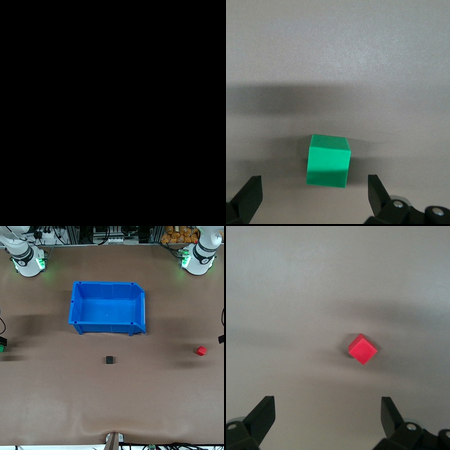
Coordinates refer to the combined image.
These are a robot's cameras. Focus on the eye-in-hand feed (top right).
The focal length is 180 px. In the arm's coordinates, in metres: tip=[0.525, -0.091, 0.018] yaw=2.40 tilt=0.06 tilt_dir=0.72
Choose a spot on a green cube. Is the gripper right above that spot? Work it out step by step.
Green cube: pixel (328, 160)
Going straight down, the gripper lands at: (316, 168)
Error right in the image ≈ 0.011 m
Error up in the image ≈ 0.026 m
Image right, in the arm's axes = (cos(yaw), sin(yaw)) = (cos(2.40), sin(2.40)) = (-0.737, 0.675)
Image up, in the arm's axes = (-sin(yaw), cos(yaw)) = (-0.675, -0.737)
Move = error right × image right + error up × image up = 0.011 × (-0.737, 0.675) + 0.026 × (-0.675, -0.737) = (-0.026, -0.012) m
Target = tip + move = (0.525, -0.091) + (-0.026, -0.012) = (0.499, -0.103) m
Distance to move = √((-0.026)² + (-0.012)²) = 0.029 m
Lined up (within 0.02 m)? 0.029 ≥ 0.02, so no
